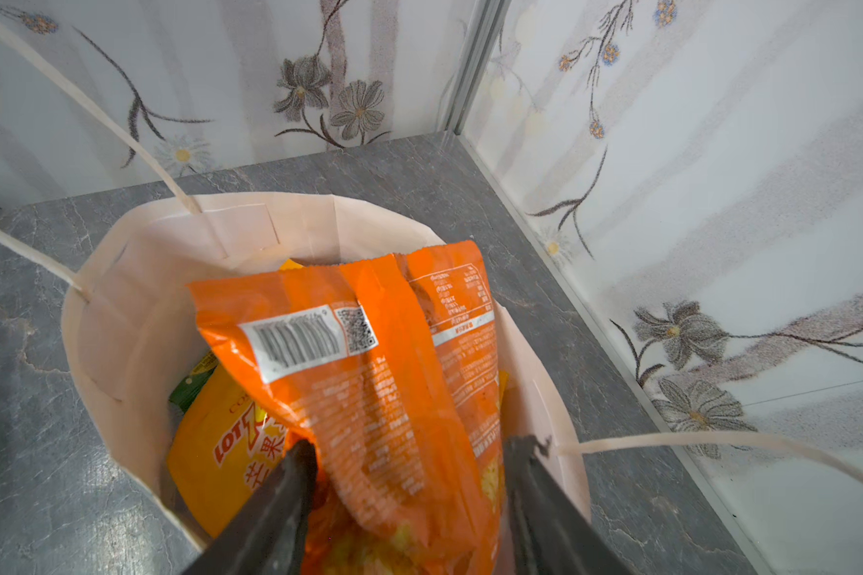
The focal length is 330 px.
- If this were one lens of a stereo pair, which would show the larger disparity between left and right images: the orange packet at 371,353 or the yellow packet at 209,446?
- the orange packet
- If a tool sweeps the orange packet at 371,353 rightward in the camera image, does the orange packet at 371,353 get closer to the yellow packet at 209,446?
- no
- If this photo were mirrored by mistake, on which side of the yellow packet at 209,446 would the orange packet at 371,353 appear, left or right?
- left
- If the yellow packet at 209,446 were perfectly sharp in this shot, would any blur on the orange packet at 371,353 come from it being behind the focus or in front of the focus?
- in front of the focus
